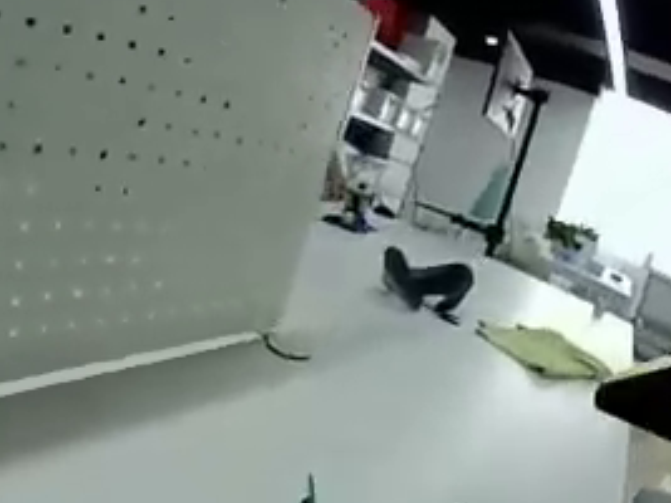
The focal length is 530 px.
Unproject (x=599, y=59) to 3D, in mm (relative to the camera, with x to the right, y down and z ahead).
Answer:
(2842, -2164, 4997)

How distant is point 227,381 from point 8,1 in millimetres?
358

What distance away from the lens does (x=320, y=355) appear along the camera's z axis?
58.2 cm

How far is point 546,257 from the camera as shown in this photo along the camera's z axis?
3.300 meters

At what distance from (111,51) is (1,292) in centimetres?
17.6

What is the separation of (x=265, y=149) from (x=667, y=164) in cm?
556.4

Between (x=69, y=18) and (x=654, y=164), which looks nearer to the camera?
(x=69, y=18)

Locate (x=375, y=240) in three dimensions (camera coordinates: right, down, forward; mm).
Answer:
(113, -33, 1503)

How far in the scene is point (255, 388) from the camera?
0.460 meters

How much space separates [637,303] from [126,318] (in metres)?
3.997

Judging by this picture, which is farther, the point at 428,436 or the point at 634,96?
the point at 634,96

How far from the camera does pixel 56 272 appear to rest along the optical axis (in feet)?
1.105

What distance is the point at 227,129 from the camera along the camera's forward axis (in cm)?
42.7

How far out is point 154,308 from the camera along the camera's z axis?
1.413 ft

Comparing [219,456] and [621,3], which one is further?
[621,3]

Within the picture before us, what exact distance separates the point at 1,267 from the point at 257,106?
0.815 feet

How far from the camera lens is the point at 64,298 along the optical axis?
0.348 meters

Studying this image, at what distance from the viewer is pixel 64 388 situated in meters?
0.361

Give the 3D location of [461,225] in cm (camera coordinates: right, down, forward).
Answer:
(51.7, -11.7, 215.6)

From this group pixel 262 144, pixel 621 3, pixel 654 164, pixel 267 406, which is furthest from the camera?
pixel 654 164

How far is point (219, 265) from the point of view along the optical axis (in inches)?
18.97

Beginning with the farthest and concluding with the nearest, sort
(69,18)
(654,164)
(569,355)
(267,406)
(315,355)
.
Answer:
(654,164) > (569,355) > (315,355) > (267,406) > (69,18)

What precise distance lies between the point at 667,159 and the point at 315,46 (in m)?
5.539
